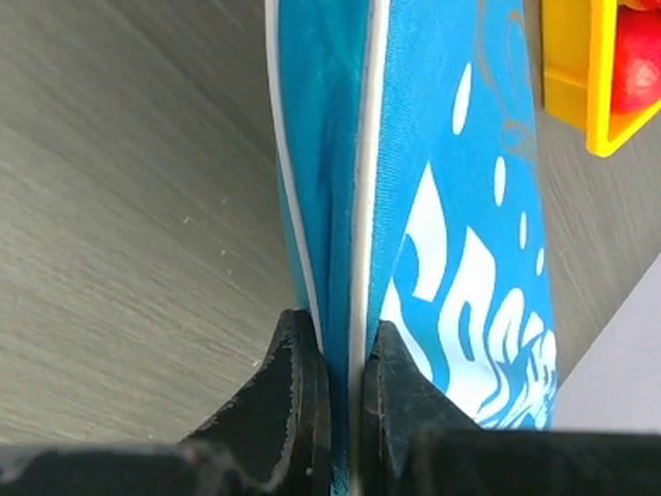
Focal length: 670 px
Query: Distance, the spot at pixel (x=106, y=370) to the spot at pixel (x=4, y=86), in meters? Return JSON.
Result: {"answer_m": 0.162}
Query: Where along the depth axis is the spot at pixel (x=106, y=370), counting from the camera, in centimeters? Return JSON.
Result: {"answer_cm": 36.4}
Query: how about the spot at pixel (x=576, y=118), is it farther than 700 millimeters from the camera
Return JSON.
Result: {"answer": false}
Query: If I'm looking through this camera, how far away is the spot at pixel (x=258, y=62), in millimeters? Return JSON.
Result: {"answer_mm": 337}
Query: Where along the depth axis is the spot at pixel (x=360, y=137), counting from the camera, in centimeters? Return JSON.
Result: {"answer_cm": 11.5}
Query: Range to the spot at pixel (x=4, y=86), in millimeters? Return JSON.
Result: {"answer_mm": 268}
